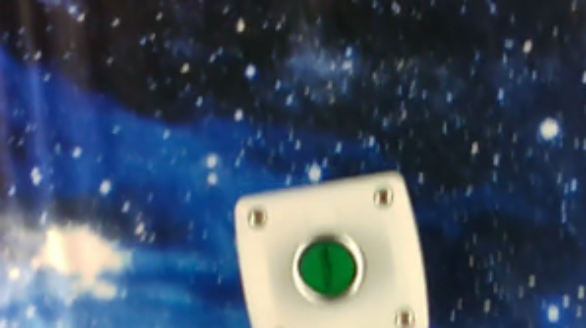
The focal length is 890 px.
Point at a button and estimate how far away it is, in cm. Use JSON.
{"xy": [325, 266], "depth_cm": 36.2}
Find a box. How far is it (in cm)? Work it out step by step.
Position in the image: (366, 217)
Endpoints: (242, 284), (422, 254)
Apparent size = sqrt((422 - 242)^2 + (284 - 254)^2) = 182 px
Actual size ≈ 7.7 cm
Distance from the camera = focal length * actual size / apparent size = 890 * 7.7 / 182 = 37.7 cm
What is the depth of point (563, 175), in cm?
43.8
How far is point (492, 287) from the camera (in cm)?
44.2
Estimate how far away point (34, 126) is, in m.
0.438
